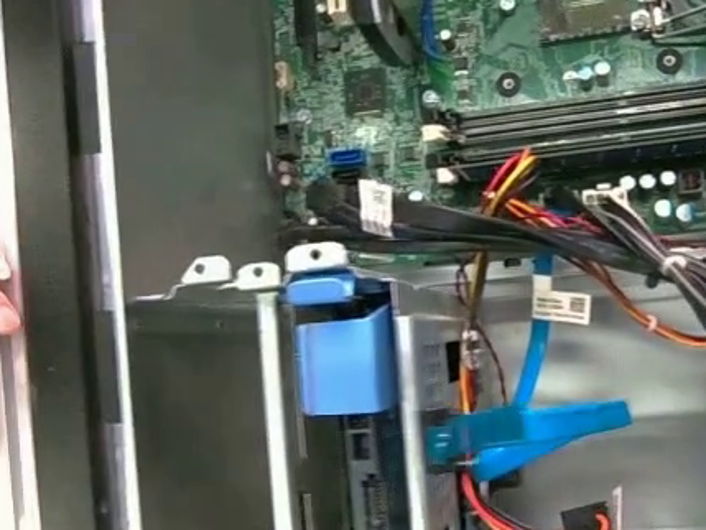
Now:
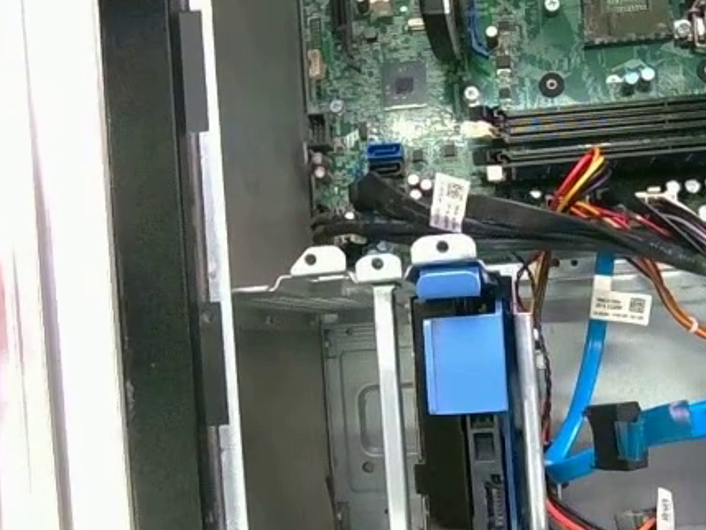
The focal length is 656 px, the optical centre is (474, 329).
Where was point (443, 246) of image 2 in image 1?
[316, 254]
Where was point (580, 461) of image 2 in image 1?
[495, 461]
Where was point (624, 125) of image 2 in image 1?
[577, 122]
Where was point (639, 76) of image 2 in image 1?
[593, 71]
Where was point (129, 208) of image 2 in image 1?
[30, 226]
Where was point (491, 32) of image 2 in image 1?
[445, 35]
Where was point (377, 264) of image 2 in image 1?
[258, 272]
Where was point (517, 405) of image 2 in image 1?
[399, 407]
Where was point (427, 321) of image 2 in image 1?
[302, 326]
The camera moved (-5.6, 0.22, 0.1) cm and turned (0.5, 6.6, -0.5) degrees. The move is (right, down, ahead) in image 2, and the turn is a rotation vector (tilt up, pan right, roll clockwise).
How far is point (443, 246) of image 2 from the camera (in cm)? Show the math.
In image 1: (316, 254)
Lens distortion: small
With the camera's turn undone = (316, 254) rotated by (-0.5, -6.6, 0.5) degrees = (234, 255)
Disparity in x = 234 − 443 = -209 px
Pixels from centre = 234 − 474 = -240 px
Depth = (focal length × move right − pixels from centre × move ahead) ÷ disparity = (656 × (-5.6) − (-240) × 0.1) ÷ (-209) = (-3673.6 − (-24)) ÷ (-209) = -3649.6 ÷ (-209) = 17.5 cm
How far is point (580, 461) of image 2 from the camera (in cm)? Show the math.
In image 1: (495, 461)
Lens distortion: small
With the camera's turn undone = (495, 461) rotated by (-0.5, -6.6, 0.5) degrees = (418, 467)
Disparity in x = 418 − 580 = -162 px
Pixels from centre = 418 − 474 = -56 px
Depth = (focal length × move right − pixels from centre × move ahead) ÷ disparity = (656 × (-5.6) − (-56) × 0.1) ÷ (-162) = (-3673.6 − (-5.6)) ÷ (-162) = -3668 ÷ (-162) = 22.6 cm
